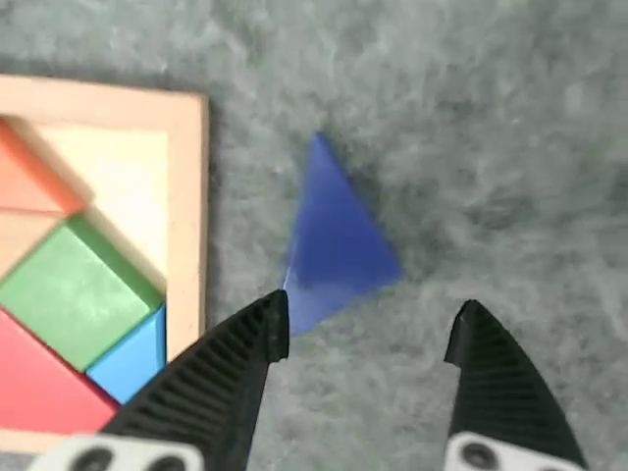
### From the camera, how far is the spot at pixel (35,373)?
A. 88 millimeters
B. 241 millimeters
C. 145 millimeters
C

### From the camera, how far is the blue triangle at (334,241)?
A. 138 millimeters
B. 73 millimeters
A

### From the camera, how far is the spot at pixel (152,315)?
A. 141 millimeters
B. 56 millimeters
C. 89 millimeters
A

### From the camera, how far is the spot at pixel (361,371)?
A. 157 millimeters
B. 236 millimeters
A

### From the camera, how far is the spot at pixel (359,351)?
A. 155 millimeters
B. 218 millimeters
A

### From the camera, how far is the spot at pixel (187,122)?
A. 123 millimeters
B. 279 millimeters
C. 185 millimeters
A

